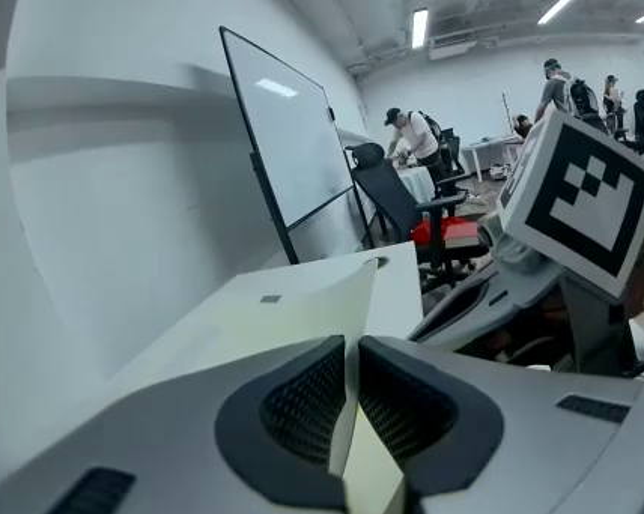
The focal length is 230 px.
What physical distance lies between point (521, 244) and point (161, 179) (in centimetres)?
95.3

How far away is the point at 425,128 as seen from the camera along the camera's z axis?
7.539 feet

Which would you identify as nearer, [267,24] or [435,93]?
[267,24]

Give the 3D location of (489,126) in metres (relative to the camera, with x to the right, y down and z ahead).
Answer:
(3.280, -2.494, 3.290)

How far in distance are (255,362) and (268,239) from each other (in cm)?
115.5

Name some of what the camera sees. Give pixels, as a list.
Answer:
- folder (301, 326)

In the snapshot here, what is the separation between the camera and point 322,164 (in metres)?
1.29

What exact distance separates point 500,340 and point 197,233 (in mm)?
940

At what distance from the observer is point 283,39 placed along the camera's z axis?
54.22 inches

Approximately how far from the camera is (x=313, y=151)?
47.20 inches

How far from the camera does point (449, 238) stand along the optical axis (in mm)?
1006

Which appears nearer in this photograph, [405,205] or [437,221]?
[437,221]

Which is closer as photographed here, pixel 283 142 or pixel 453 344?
pixel 453 344

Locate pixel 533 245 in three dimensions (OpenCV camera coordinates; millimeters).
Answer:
(85, -2, 70)

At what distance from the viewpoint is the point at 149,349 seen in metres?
0.47

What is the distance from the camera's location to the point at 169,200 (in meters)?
0.73

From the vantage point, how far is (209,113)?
89.0 cm

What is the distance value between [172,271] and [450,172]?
3399 millimetres
